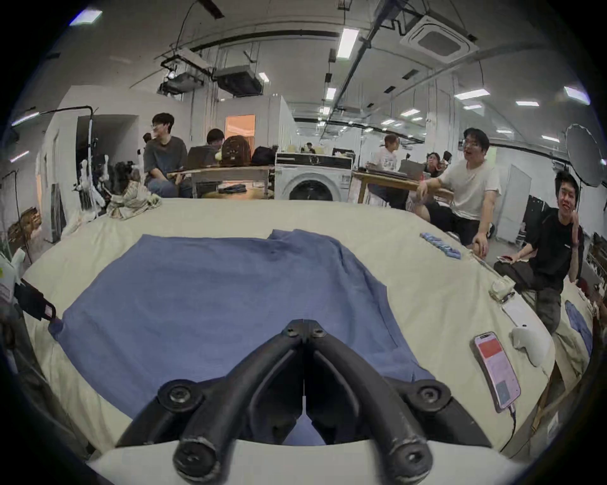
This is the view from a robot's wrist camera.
Q: Is the distance from the camera to the spot at pixel 448,220 greater than the distance to the spot at pixel 377,130?
A: no
Q: what is distance of the spot at pixel 327,378 to the camera
Answer in m.
A: The spot at pixel 327,378 sits about 0.06 metres away.
Q: Tell me how far it is between the spot at pixel 209,124 and the spot at pixel 448,220. Answer in m.
A: Somewhere around 6.71 metres.
Q: For this image, determine the depth of the spot at pixel 289,113. Answer in m.
A: 5.80 metres.
